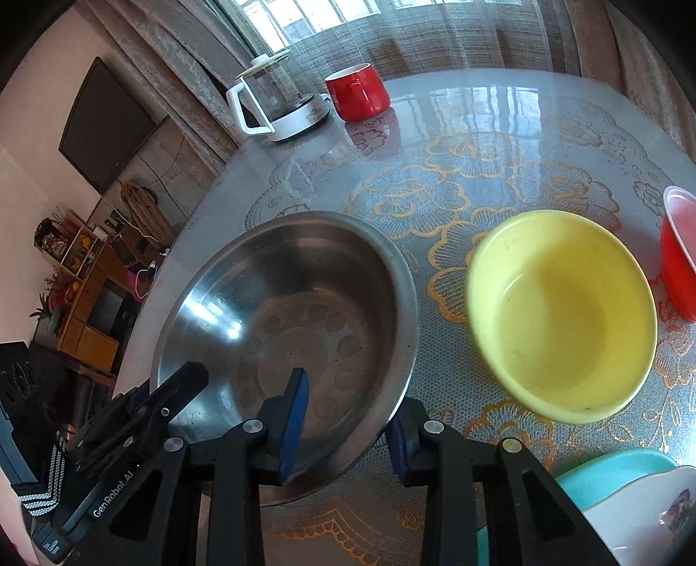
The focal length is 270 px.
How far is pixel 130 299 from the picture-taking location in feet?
7.288

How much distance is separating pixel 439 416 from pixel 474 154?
0.252 metres

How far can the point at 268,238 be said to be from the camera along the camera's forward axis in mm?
175

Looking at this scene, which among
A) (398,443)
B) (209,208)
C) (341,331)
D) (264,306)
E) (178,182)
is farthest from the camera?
(178,182)

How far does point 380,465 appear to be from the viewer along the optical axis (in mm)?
131

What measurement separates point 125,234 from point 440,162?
2.183 metres

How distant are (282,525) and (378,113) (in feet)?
1.643

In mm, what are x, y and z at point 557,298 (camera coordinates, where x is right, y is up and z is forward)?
(134, 3, 128)

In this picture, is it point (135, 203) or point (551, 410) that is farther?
point (135, 203)

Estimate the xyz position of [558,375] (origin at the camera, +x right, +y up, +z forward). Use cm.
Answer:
(12.1, -4.0, 10.9)

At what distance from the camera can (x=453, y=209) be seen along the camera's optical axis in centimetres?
19.9

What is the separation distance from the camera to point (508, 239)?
4.91 inches

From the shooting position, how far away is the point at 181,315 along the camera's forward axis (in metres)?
0.167

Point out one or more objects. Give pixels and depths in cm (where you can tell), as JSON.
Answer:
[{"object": "yellow bowl", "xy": [561, 313], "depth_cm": 12.4}, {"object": "red bowl", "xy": [678, 265]}, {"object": "teal dish", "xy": [609, 470]}, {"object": "white patterned dish", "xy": [652, 509]}]

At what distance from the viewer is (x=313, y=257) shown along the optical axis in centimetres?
17.4

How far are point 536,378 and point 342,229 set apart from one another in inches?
5.56

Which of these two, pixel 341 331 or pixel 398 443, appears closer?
pixel 398 443

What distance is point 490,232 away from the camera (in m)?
0.126
